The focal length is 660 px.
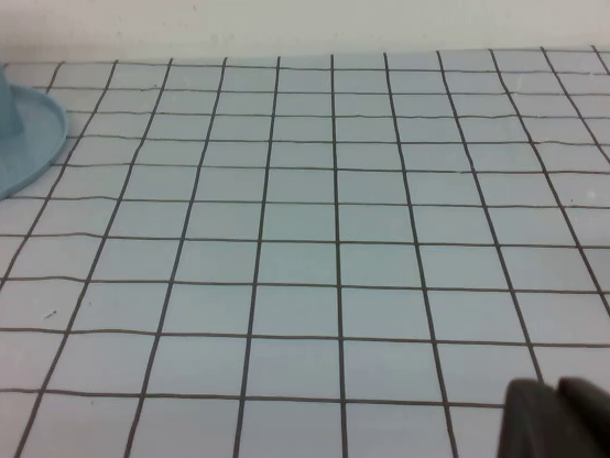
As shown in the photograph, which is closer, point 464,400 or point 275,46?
point 464,400

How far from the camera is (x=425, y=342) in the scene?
13.20 inches

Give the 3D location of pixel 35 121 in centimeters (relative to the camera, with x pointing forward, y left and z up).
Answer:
(47.2, 19.2, 7.7)

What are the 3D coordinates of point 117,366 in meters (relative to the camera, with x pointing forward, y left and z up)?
(0.317, 0.090, -0.066)

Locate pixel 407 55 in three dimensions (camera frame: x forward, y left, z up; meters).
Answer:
(0.574, -0.087, 0.147)

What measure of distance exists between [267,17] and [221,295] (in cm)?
28.2

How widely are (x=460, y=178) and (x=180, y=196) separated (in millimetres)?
183

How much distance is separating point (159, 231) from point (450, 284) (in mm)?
171

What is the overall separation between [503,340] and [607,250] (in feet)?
0.335

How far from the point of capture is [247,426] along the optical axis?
29.4cm

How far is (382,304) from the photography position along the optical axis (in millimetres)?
354

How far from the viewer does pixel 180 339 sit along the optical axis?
33.0 centimetres

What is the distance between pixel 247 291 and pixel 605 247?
0.209 meters

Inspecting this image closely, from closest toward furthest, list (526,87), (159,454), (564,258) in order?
(159,454)
(564,258)
(526,87)

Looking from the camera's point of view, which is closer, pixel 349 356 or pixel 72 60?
pixel 349 356

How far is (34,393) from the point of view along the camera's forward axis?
0.303 meters

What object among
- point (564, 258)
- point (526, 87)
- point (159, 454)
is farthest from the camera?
point (526, 87)

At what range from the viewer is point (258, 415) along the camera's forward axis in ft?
0.980

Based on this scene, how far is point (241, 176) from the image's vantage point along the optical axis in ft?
1.434

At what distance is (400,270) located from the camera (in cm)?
37.5

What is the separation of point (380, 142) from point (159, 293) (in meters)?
0.202

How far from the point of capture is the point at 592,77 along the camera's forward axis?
55.3 centimetres

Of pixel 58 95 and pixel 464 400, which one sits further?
pixel 58 95
